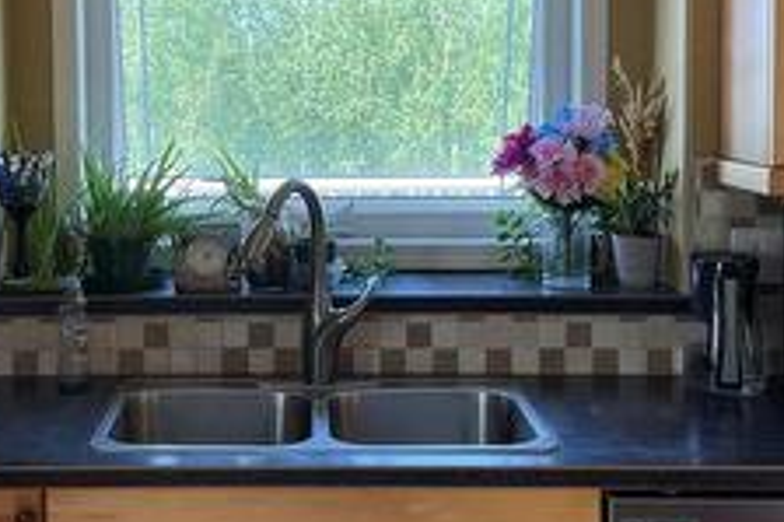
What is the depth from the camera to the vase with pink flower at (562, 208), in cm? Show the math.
Edge pixels: (566, 107), (565, 290)
Physical span parallel to the image plane ≈ 34.7 cm
Span in pixels = √((566 − 565)² + (290 − 107)²) = 183 px
Focal length ≈ 1290 px
Depth = focal length × physical span ÷ span in pixels = 1290 × 34.7 ÷ 183 = 244.6 cm
